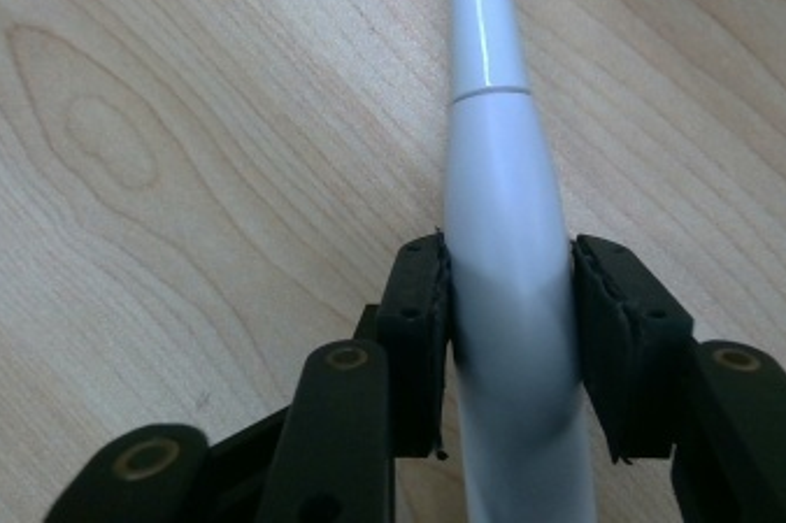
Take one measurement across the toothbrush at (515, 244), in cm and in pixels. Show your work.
Real size ≈ 2.1 cm
Endpoints: (449, 251), (569, 239)
Apparent size = √((569 − 449)² + (251 − 239)²) = 121 px
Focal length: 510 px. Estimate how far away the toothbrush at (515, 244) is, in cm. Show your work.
Depth = focal length × real size / apparent size = 510 × 2.1 / 121 = 8.9 cm
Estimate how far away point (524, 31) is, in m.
0.11
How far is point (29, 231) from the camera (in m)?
0.11
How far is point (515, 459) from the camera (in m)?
0.09
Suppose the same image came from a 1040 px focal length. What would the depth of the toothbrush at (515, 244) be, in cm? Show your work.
Depth = focal length × real size / apparent size = 1040 × 2.1 / 121 = 18.0 cm
